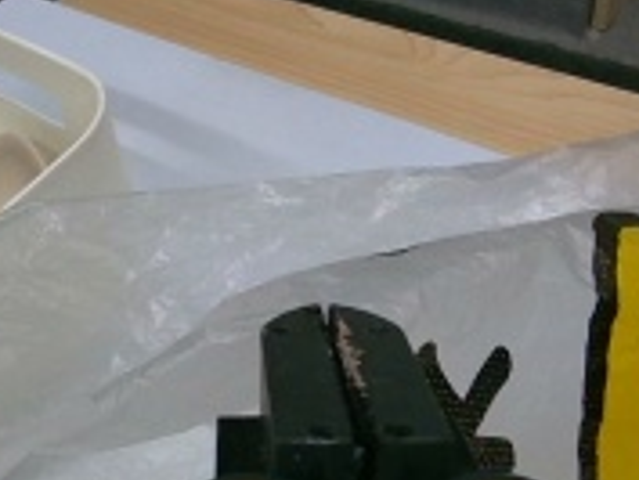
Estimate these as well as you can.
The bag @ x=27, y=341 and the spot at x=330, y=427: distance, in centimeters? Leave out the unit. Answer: 18.9
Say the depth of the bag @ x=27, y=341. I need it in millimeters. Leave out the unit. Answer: 242
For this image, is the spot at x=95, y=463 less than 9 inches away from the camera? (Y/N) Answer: N
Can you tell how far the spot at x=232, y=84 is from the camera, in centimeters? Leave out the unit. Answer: 45.7
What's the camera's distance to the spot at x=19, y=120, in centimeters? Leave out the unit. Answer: 38.2
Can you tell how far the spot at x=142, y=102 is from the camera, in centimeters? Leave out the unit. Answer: 45.5
